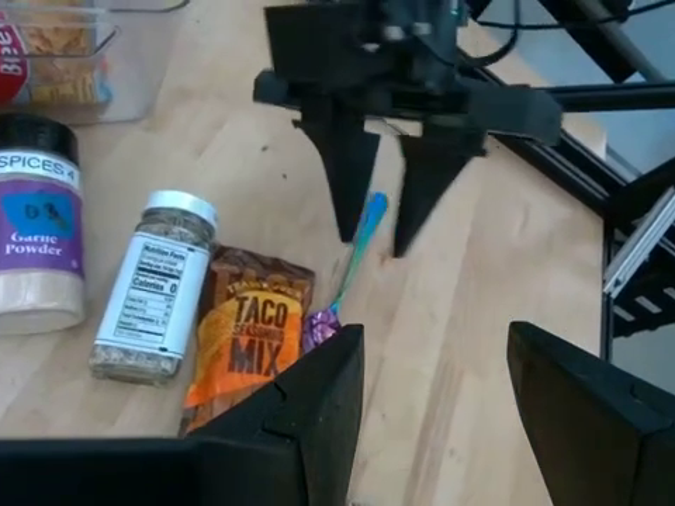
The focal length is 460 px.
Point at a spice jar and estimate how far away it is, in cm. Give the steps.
Location: (155, 287)
Edges: (129, 379), (189, 193)
Span in pixels = sqrt((189 - 129)^2 + (379 - 193)^2) = 195 px
True span ≈ 10.9 cm
Depth = focal length * true span / span in pixels = 460 * 10.9 / 195 = 25.7 cm
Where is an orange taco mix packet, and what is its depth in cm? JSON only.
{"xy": [242, 335], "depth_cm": 27.7}
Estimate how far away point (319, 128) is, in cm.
25.8
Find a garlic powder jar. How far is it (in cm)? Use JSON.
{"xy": [23, 224], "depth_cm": 22.1}
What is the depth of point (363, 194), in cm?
29.0
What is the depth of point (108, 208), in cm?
28.8
